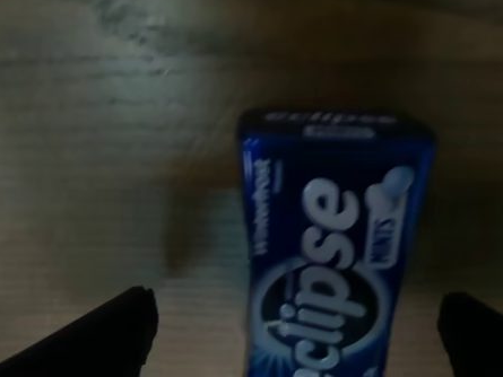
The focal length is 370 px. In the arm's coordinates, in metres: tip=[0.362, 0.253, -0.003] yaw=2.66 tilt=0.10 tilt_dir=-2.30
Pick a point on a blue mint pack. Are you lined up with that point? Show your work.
Blue mint pack: pixel (332, 253)
Where the gripper would land: (303, 290)
Offset right in the image: about 0.005 m
Offset up in the image: about 0.025 m
Image right, in the arm's axes = (cos(yaw), sin(yaw)) = (cos(2.66), sin(2.66)) = (-0.886, 0.463)
Image up, in the arm's axes = (-sin(yaw), cos(yaw)) = (-0.463, -0.886)
Move = offset right * image right + offset up * image up = 0.005 * (-0.886, 0.463) + 0.025 * (-0.463, -0.886) = (-0.016, -0.020) m
New position = tip + move = (0.362, 0.253) + (-0.016, -0.020) = (0.346, 0.233) m
Length of the move = sqrt((-0.016)^2 + (-0.020)^2) = 0.026 m
Lined up (within 0.02 m)? 0.026 >= 0.02, so no
